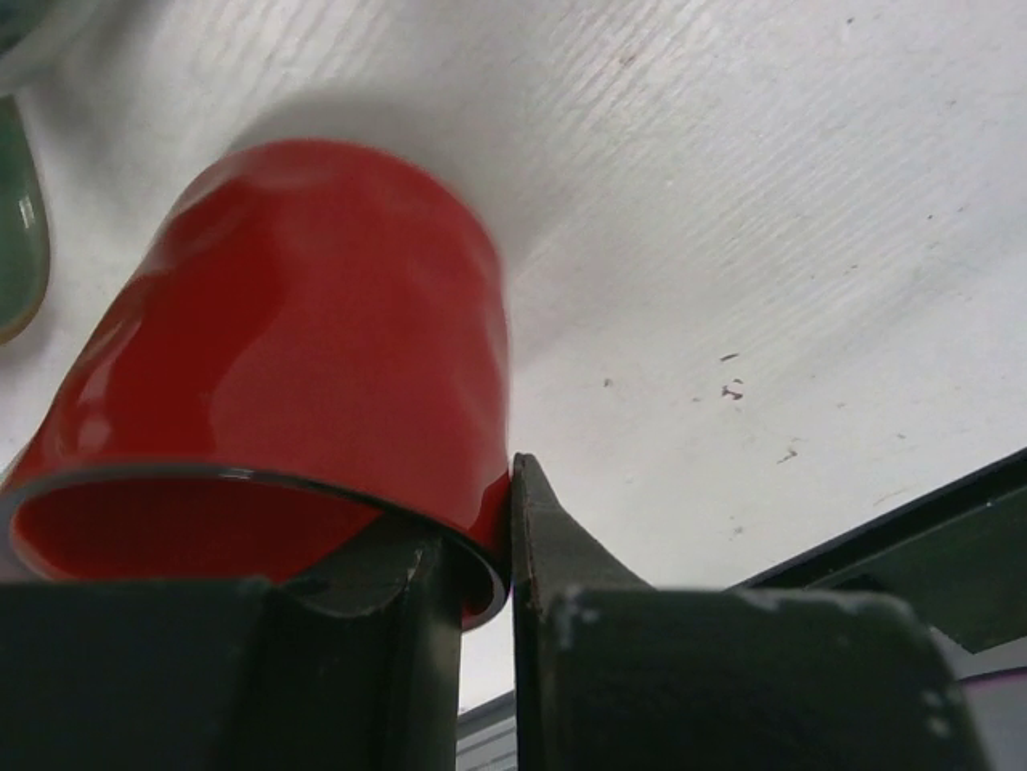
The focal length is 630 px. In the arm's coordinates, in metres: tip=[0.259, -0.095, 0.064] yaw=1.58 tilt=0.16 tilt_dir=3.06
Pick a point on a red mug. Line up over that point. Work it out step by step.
Red mug: at (291, 378)
Spot straight below the gripper: (493, 330)
Offset right in the image ≈ -0.028 m
Offset up in the image ≈ 0.051 m (measured parallel to the ground, though from here the point appears below the landing spot)
Image right, in the arm's axes = (cos(yaw), sin(yaw)) = (cos(1.58), sin(1.58)) = (-0.009, 1.000)
Image up, in the arm's axes = (-sin(yaw), cos(yaw)) = (-1.000, -0.009)
Move = offset right × image right + offset up × image up = -0.028 × (-0.009, 1.000) + 0.051 × (-1.000, -0.009) = (-0.051, -0.028) m
Goal = tip + move = (0.259, -0.095) + (-0.051, -0.028) = (0.208, -0.123) m
Distance to move = √((-0.051)² + (-0.028)²) = 0.058 m
Lined up before moving (within 0.02 m)? 0.058 ≥ 0.02, so no
